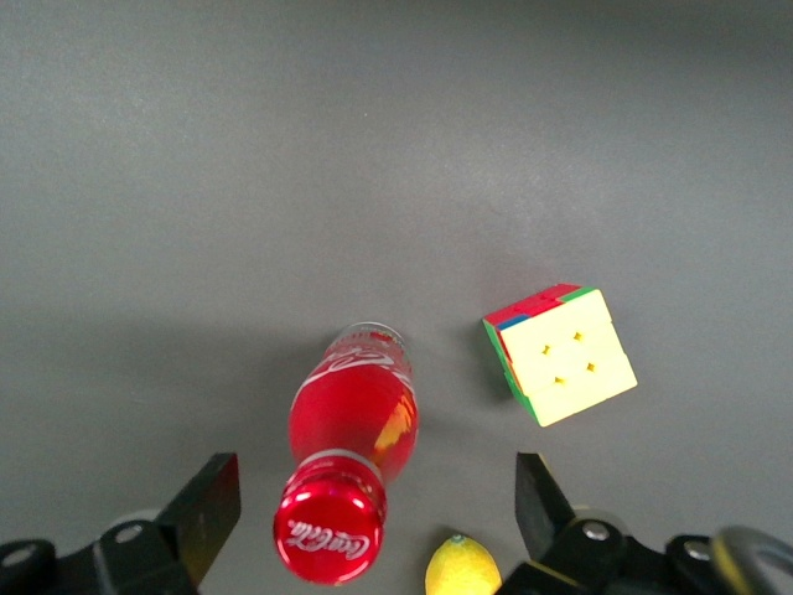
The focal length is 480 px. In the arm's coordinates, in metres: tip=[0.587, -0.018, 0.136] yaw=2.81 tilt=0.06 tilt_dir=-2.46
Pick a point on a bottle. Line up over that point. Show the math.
Bottle: at (353, 415)
Where the gripper would land: (372, 462)
Offset right in the picture ≈ -0.006 m
Offset up in the picture ≈ 0.014 m
Picture right, in the arm's axes = (cos(yaw), sin(yaw)) = (cos(2.81), sin(2.81)) = (-0.946, 0.326)
Picture up, in the arm's axes = (-sin(yaw), cos(yaw)) = (-0.326, -0.946)
Move = offset right × picture right + offset up × picture up = -0.006 × (-0.946, 0.326) + 0.014 × (-0.326, -0.946) = (0.001, -0.015) m
Goal = tip + move = (0.587, -0.018) + (0.001, -0.015) = (0.588, -0.033) m
Length of the move = √(0.001² + (-0.015)²) = 0.015 m
Already lined up (within 0.02 m)? 0.015 < 0.02, so yes
